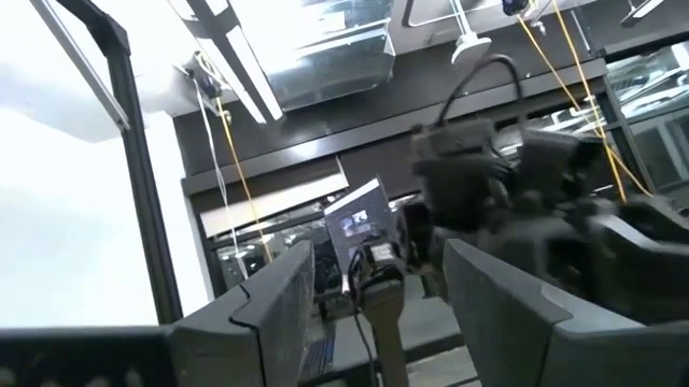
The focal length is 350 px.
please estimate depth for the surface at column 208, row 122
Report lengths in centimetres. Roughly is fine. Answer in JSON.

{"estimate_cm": 385}

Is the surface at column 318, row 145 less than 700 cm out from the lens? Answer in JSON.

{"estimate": true}

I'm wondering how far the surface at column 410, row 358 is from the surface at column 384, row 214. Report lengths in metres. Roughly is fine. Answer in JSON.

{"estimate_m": 0.44}

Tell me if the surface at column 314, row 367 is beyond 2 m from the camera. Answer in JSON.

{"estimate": false}

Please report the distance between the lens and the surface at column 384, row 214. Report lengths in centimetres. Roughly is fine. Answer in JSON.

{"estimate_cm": 114}

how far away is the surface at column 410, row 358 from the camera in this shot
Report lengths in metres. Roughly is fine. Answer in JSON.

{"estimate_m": 1.02}

